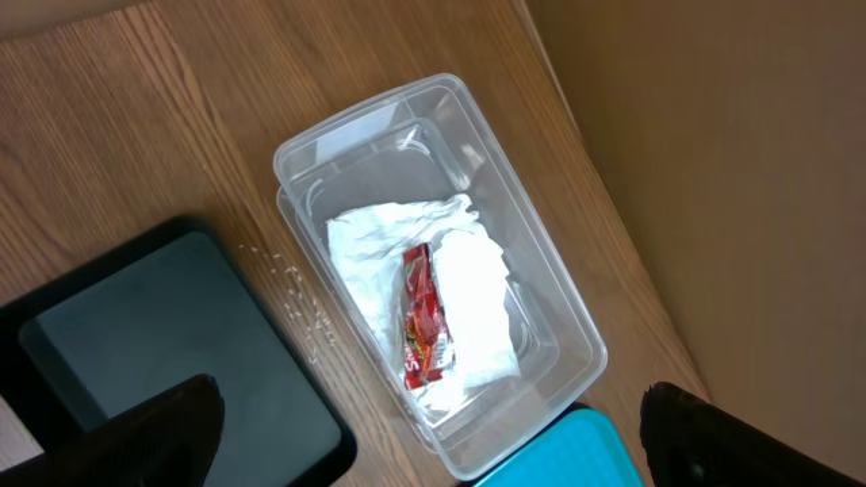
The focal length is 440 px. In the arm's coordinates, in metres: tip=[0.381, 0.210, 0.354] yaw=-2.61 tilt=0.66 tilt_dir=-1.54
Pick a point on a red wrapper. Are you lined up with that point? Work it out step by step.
Red wrapper: at (428, 344)
Going straight down, the gripper lands at: (306, 317)
Gap right in the image ≈ 0.107 m
Gap up in the image ≈ -0.023 m
Image right, in the arm's axes = (cos(yaw), sin(yaw)) = (cos(-2.61), sin(-2.61)) = (-0.862, -0.507)
Image up, in the arm's axes = (-sin(yaw), cos(yaw)) = (0.507, -0.862)
Move = gap right × image right + gap up × image up = 0.107 × (-0.862, -0.507) + (-0.023) × (0.507, -0.862) = (-0.104, -0.034) m
New position = tip + move = (0.381, 0.210) + (-0.104, -0.034) = (0.277, 0.176) m
Length of the move = √((-0.104)² + (-0.034)²) = 0.109 m
Lined up (within 0.02 m)? 0.109 ≥ 0.02, so no
